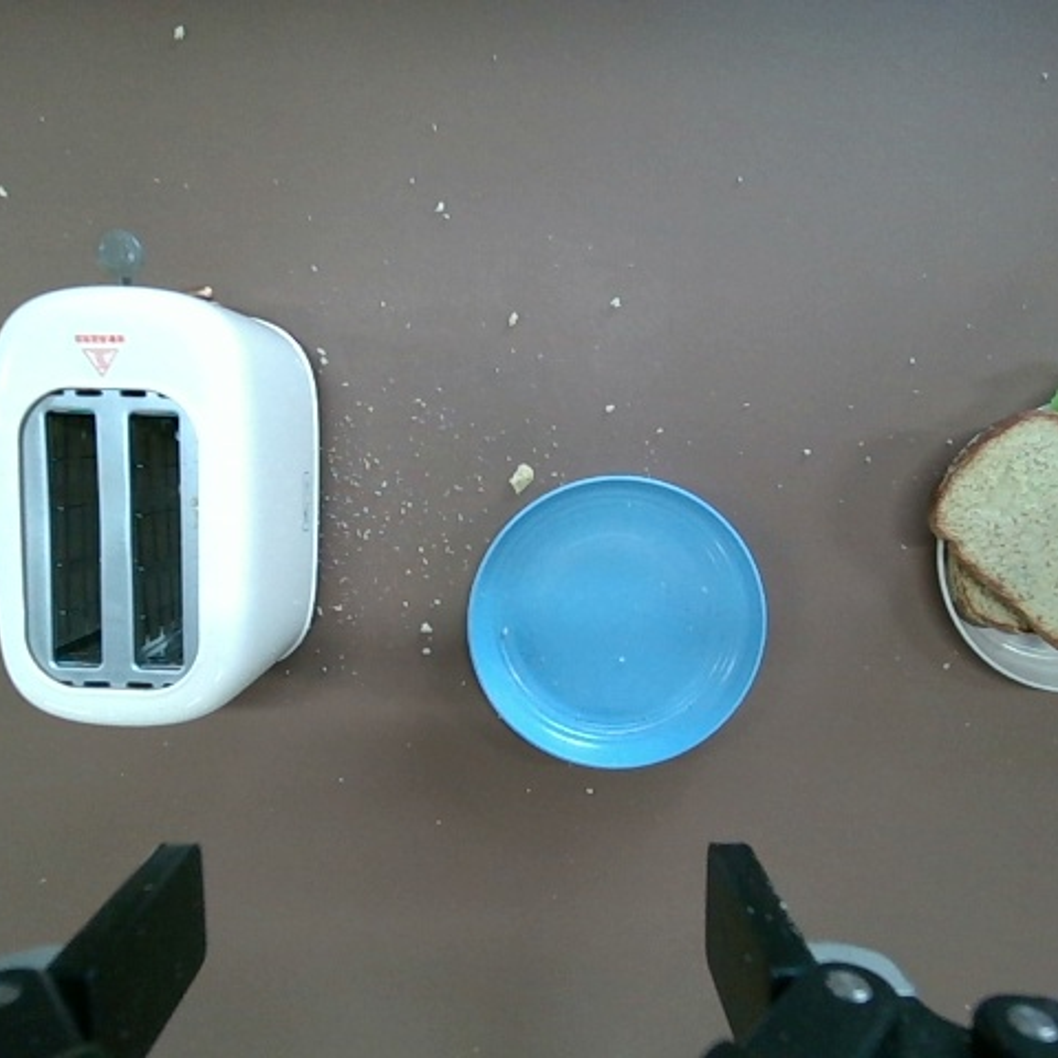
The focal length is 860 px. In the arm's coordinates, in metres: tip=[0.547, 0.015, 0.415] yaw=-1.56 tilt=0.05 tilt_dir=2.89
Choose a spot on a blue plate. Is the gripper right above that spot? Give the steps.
Blue plate: pixel (616, 622)
Where the gripper would land: (505, 546)
Error right in the image ≈ 0.074 m
Error up in the image ≈ -0.056 m
Image right, in the arm's axes = (cos(yaw), sin(yaw)) = (cos(-1.56), sin(-1.56)) = (0.011, -1.000)
Image up, in the arm's axes = (-sin(yaw), cos(yaw)) = (1.000, 0.011)
Move = error right × image right + error up × image up = 0.074 × (0.011, -1.000) + (-0.056) × (1.000, 0.011) = (-0.055, -0.075) m
New position = tip + move = (0.547, 0.015) + (-0.055, -0.075) = (0.492, -0.060) m
Distance to move = √((-0.055)² + (-0.075)²) = 0.093 m
Lined up (within 0.02 m)? 0.093 ≥ 0.02, so no
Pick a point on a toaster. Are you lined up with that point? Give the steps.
Toaster: pixel (144, 538)
Where the gripper would land: (505, 546)
Error right in the image ≈ -0.183 m
Error up in the image ≈ 0.027 m
Image right, in the arm's axes = (cos(yaw), sin(yaw)) = (cos(-1.56), sin(-1.56)) = (0.011, -1.000)
Image up, in the arm's axes = (-sin(yaw), cos(yaw)) = (1.000, 0.011)
Move = error right × image right + error up × image up = -0.183 × (0.011, -1.000) + 0.027 × (1.000, 0.011) = (0.025, 0.183) m
New position = tip + move = (0.547, 0.015) + (0.025, 0.183) = (0.572, 0.198) m
Distance to move = √(0.025² + 0.183²) = 0.185 m
Lined up (within 0.02 m)? 0.185 ≥ 0.02, so no
